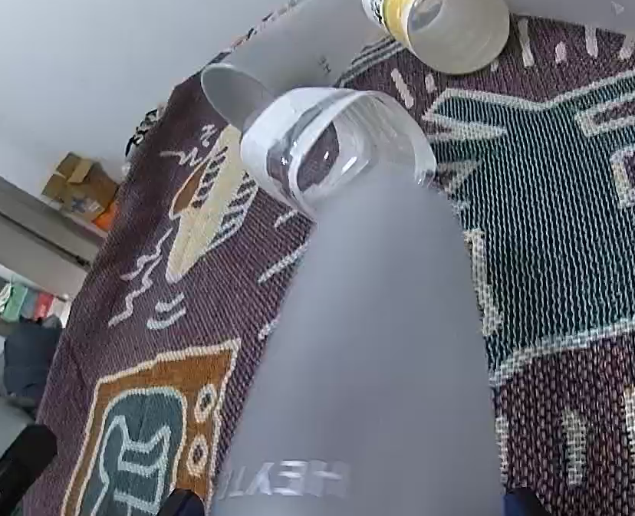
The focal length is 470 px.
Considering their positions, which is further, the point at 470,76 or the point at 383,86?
the point at 383,86

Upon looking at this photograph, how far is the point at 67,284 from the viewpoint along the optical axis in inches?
120.33

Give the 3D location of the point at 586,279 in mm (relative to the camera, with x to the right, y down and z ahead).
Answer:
(93, 3, 147)

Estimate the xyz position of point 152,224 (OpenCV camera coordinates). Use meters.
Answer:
(-0.159, -0.038, 0.442)

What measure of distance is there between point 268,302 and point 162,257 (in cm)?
18.1

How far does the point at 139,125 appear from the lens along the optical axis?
202.2 centimetres

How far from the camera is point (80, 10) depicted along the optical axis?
165.8 centimetres

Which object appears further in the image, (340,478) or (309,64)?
(309,64)

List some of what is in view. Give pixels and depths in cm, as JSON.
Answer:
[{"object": "tall frosted plastic cup", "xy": [365, 428], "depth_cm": 8.9}]

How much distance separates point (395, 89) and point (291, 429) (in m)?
0.262

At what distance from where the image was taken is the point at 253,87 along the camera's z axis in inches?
12.10

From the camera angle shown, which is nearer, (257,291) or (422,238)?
(422,238)

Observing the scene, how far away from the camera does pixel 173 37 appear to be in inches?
71.03

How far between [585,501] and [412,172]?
155mm

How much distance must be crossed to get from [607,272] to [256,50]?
26.1cm

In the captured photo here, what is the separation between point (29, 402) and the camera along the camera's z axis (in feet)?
4.633

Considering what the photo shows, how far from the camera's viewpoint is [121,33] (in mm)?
1776

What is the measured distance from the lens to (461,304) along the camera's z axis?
0.123 meters
